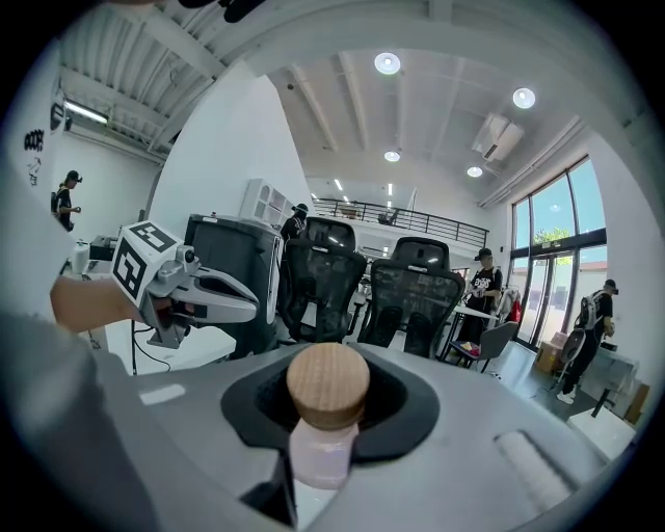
The photo places the spot at pixel (387, 290) at a depth of 0.87m.
The distance from the camera to the spot at pixel (261, 187) is 2.08m.
Of the spot at pixel (229, 203) and the spot at pixel (320, 299), the camera is closer to the spot at pixel (320, 299).
Between the spot at pixel (276, 187) and the spot at pixel (311, 180), the one closer to the camera is the spot at pixel (276, 187).
The distance between the lens and the spot at pixel (232, 261) is 0.84m.
